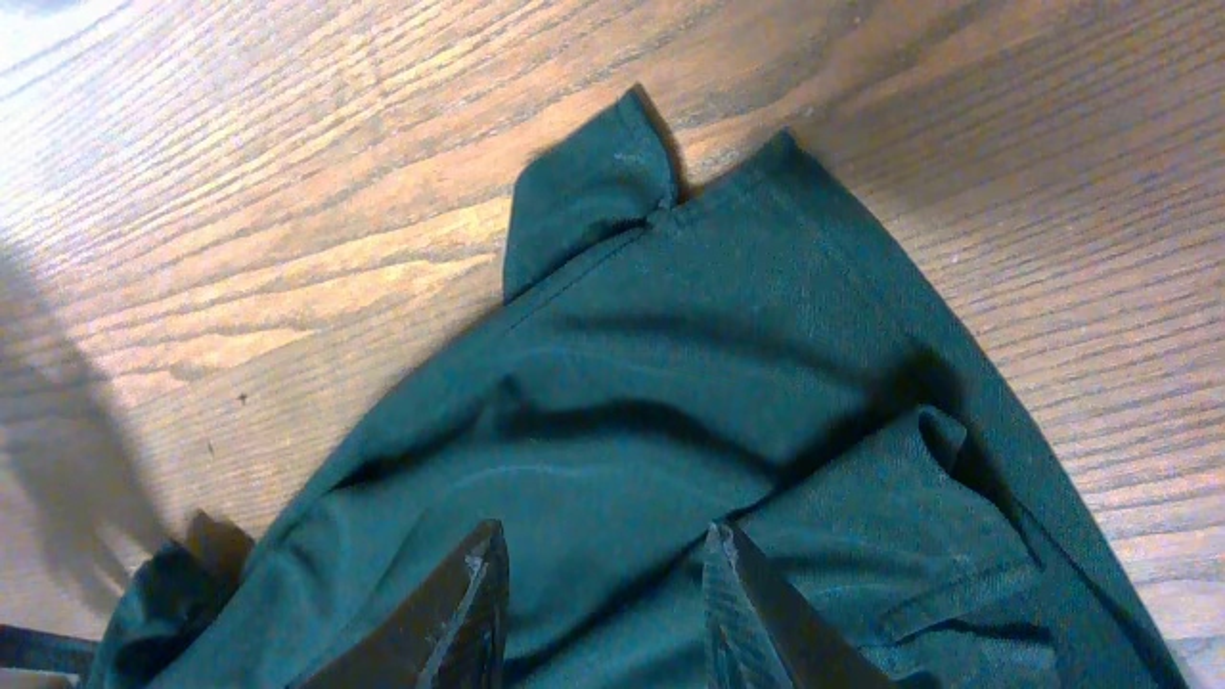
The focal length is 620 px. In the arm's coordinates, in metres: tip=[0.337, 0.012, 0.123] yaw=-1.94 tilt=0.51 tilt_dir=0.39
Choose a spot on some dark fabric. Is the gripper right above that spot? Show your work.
Dark fabric: pixel (724, 370)
Going straight down, the gripper lands at: (743, 421)
Error right in the image ≈ -0.008 m
Error up in the image ≈ 0.017 m
Image right, in the arm's axes = (cos(yaw), sin(yaw)) = (cos(-1.94), sin(-1.94)) = (-0.361, -0.933)
Image up, in the arm's axes = (-sin(yaw), cos(yaw)) = (0.933, -0.361)
Move = error right · image right + error up · image up = -0.008 · (-0.361, -0.933) + 0.017 · (0.933, -0.361) = (0.019, 0.001) m
Goal = tip + move = (0.337, 0.012) + (0.019, 0.001) = (0.356, 0.013) m
Length of the move = √(0.019² + 0.001²) = 0.019 m
Lined up (within 0.02 m)? 0.019 < 0.02, so yes
